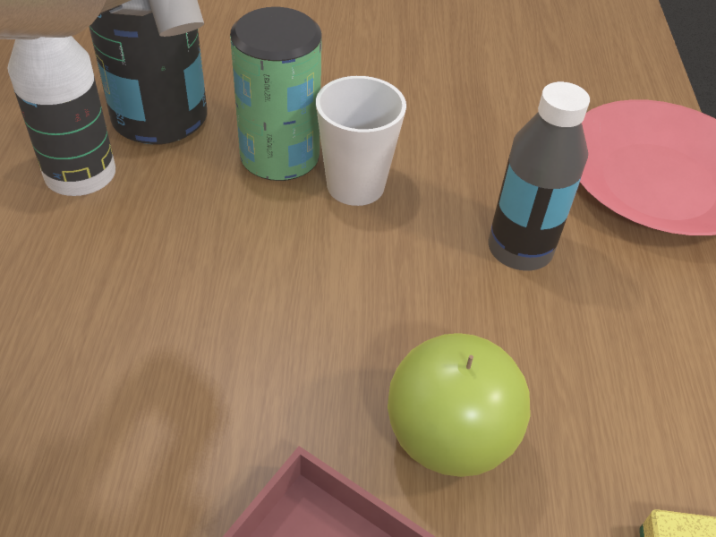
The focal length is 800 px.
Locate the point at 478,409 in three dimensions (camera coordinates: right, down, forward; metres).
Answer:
(0.065, 0.077, 0.434)

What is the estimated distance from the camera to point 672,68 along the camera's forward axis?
78.2 cm

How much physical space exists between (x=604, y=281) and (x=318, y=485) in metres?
0.268

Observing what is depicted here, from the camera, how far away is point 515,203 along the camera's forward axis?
557 mm

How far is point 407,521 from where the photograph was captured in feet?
1.428

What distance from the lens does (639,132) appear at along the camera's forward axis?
2.294 ft

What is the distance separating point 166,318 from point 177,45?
0.691 feet

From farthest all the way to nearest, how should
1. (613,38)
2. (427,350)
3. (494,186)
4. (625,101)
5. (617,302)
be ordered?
(613,38)
(625,101)
(494,186)
(617,302)
(427,350)

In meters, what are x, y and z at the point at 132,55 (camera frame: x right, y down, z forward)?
(-0.168, -0.160, 0.597)

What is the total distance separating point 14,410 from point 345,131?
0.937ft

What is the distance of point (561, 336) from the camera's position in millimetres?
559

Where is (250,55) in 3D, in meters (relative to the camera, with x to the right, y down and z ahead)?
(-0.076, -0.149, 0.559)

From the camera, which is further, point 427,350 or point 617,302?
point 617,302

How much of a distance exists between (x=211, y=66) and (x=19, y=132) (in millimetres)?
182

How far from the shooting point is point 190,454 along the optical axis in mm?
486

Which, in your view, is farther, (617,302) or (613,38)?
(613,38)

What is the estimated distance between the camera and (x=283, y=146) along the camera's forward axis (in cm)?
61.6

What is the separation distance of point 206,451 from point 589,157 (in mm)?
397

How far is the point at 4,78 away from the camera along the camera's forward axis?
2.358 ft

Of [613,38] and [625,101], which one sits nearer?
[625,101]

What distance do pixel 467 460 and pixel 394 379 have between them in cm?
6.3

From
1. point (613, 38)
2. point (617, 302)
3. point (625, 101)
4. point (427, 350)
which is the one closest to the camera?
point (427, 350)

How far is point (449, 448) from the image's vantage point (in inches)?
17.21
